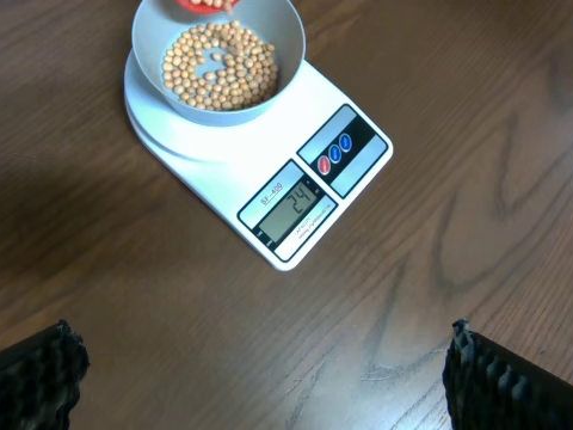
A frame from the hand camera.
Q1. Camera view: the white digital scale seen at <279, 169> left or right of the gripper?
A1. right

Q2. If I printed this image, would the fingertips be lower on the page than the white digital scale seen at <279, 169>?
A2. yes

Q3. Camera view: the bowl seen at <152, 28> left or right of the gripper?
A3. left

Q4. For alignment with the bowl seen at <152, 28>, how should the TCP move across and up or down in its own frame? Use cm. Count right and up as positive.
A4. (-8.4, 7.1)

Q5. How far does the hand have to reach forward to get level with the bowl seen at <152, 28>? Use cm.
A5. 24.2

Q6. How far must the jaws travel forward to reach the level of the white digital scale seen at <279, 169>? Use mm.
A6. 231

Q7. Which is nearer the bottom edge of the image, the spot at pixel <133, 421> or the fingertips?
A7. the spot at pixel <133, 421>

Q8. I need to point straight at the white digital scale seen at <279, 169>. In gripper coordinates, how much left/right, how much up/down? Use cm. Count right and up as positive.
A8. (1.1, -3.4)

